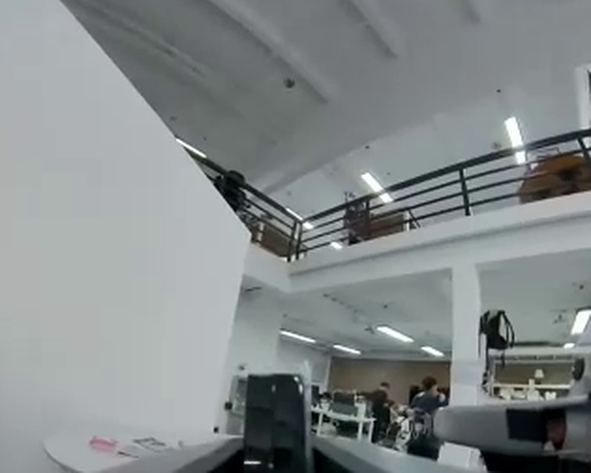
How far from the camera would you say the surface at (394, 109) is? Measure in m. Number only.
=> 4.61
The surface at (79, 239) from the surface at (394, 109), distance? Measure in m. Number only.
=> 4.82
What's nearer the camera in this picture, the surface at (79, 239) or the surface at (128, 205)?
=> surface at (79, 239)
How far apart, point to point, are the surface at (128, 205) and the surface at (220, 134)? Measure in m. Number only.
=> 5.76
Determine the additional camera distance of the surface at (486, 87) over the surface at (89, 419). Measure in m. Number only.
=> 2.84
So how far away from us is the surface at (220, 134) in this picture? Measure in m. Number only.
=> 6.63
